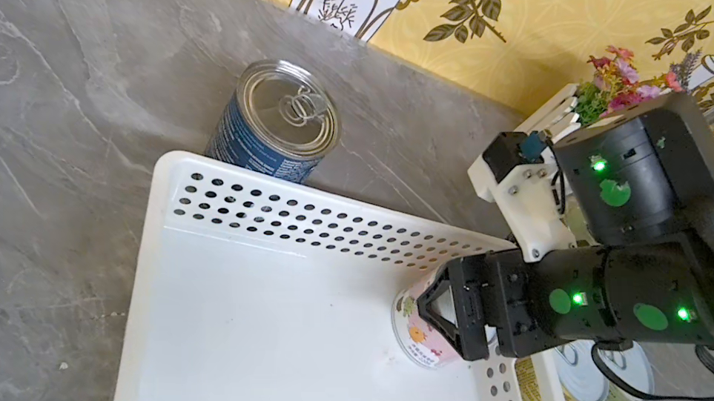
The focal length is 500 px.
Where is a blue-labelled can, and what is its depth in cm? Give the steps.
Position in the image: (277, 133)
Endpoints: (229, 100), (332, 147)
Apparent span = √((332 - 229)² + (147 - 100)²) = 113 px
Real span ≈ 8.3 cm
Depth = focal length · real span / apparent span = 500 · 8.3 / 113 = 36.7 cm
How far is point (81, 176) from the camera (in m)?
0.384
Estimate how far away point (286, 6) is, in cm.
64.6
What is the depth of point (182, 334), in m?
0.361
